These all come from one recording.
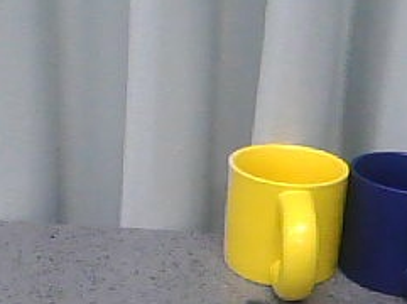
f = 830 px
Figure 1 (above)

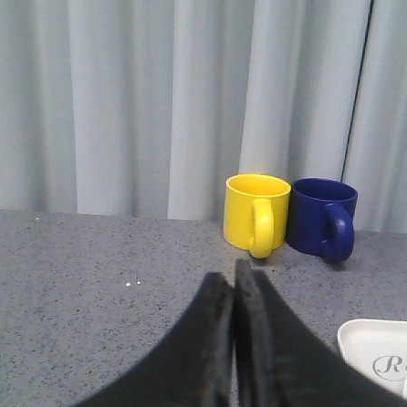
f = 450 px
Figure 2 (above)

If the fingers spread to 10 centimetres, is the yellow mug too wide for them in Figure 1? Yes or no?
no
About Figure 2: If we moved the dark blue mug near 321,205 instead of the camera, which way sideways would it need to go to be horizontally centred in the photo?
left
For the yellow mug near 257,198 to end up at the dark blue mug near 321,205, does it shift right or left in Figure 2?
right
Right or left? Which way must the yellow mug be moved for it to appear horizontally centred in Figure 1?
left
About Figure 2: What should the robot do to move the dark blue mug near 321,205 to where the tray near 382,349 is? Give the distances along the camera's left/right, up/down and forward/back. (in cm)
right by 2.9, then down by 13.4, then back by 14.2
